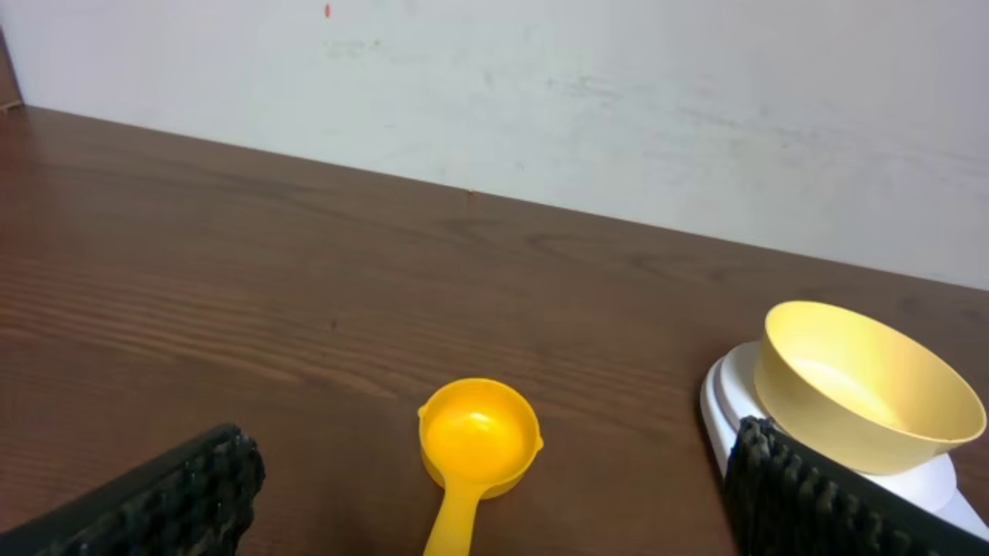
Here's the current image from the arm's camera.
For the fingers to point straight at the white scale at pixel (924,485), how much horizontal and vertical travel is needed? The end effector points straight at the white scale at pixel (924,485) after shifting 24.6cm right and 16.0cm down.
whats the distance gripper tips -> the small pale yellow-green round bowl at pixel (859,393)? From the fingertips, the distance to the small pale yellow-green round bowl at pixel (859,393) comes to 35.0cm.
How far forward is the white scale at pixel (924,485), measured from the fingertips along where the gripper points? In the gripper's forward direction, the gap from the tips to the white scale at pixel (924,485) measures 13.4cm.
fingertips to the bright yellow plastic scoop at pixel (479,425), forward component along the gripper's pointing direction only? Looking down the gripper's axis, the fingertips are behind the bright yellow plastic scoop at pixel (479,425) by 15.6cm.
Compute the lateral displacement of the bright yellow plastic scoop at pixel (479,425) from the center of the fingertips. The horizontal offset in the image from the tool tip to the bright yellow plastic scoop at pixel (479,425) is 0.9cm left.
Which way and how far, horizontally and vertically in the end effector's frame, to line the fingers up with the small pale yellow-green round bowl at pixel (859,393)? To line the gripper up with the small pale yellow-green round bowl at pixel (859,393) in its own frame, it should move 24.8cm right and 14.7cm down.
